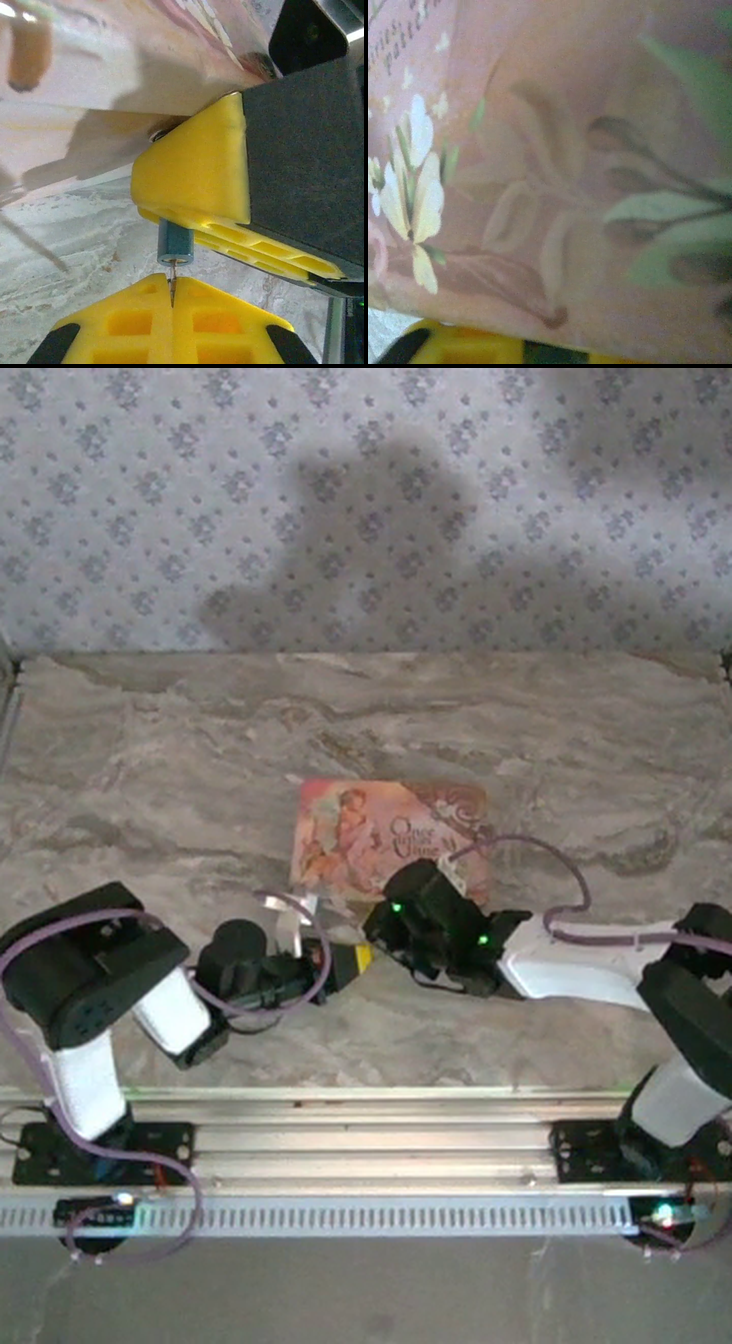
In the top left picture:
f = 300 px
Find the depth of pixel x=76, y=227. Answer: ~12.4 centimeters
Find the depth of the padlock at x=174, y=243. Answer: ~9.3 centimeters
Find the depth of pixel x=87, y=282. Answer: ~11.7 centimeters
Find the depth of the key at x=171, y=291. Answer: ~7.9 centimeters
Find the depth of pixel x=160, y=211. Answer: ~8.8 centimeters
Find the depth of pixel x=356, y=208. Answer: ~6.6 centimeters
